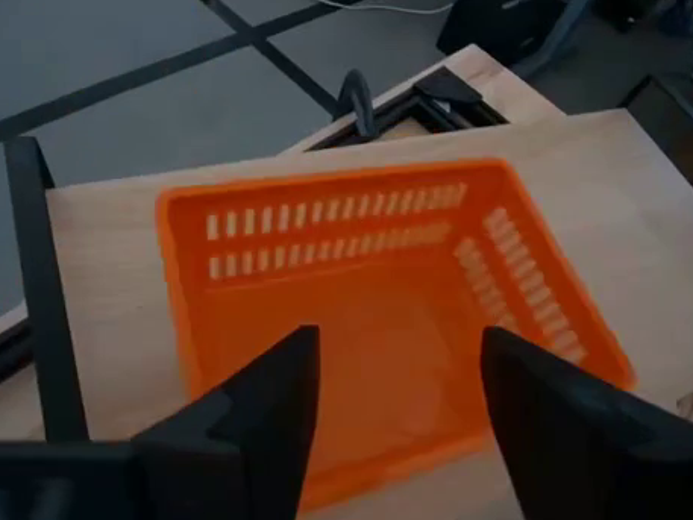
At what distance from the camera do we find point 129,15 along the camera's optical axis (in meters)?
1.786

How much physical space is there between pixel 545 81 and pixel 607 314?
226.3 centimetres

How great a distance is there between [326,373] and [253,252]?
0.060 metres

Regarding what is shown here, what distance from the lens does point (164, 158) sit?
149.8 centimetres

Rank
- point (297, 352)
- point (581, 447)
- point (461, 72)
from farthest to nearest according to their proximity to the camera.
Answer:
point (461, 72), point (297, 352), point (581, 447)

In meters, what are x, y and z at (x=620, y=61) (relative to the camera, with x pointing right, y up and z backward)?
(1.401, 1.014, -2.454)

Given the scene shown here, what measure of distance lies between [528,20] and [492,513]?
2.187 metres

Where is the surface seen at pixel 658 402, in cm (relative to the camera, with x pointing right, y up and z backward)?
(15.8, -7.2, -23.9)

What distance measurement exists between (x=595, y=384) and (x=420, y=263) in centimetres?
17.4

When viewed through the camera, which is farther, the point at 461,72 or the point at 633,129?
the point at 461,72

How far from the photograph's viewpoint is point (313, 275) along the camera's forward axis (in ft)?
0.767

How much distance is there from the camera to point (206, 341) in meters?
0.204

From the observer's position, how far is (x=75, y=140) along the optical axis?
1.459 m

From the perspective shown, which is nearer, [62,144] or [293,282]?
[293,282]

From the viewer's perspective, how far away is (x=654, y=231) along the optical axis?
0.310 meters

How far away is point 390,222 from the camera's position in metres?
0.227

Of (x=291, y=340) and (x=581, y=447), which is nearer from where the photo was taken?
(x=581, y=447)

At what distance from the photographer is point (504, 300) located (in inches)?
9.24

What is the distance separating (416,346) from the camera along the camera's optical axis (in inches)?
8.80

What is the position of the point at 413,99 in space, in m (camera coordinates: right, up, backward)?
(0.074, 0.177, -0.542)

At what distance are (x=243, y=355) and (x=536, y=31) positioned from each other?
92.73 inches

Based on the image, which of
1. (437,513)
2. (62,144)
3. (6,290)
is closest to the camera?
(437,513)

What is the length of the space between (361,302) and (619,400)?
0.164 metres
